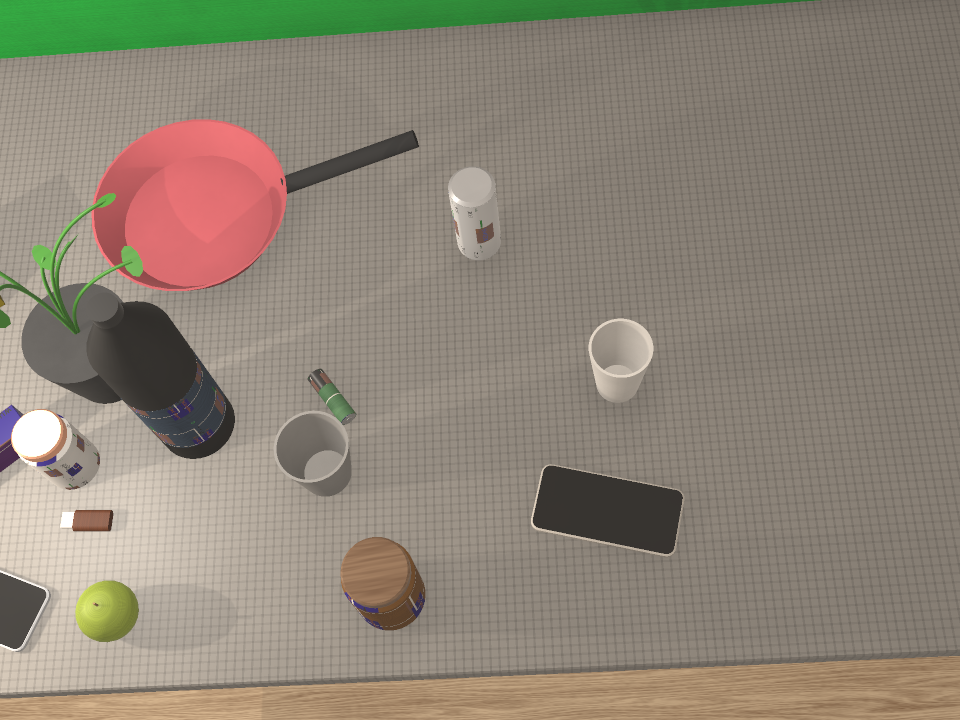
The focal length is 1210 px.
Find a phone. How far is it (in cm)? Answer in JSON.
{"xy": [608, 510], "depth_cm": 131.6}
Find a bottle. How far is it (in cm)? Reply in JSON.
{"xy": [158, 375], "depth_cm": 117.8}
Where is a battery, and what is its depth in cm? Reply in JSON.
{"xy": [331, 396], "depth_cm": 137.7}
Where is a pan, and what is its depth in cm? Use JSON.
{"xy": [205, 200], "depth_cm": 151.1}
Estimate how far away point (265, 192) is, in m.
1.509
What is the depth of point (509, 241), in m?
1.463
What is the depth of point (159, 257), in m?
1.483
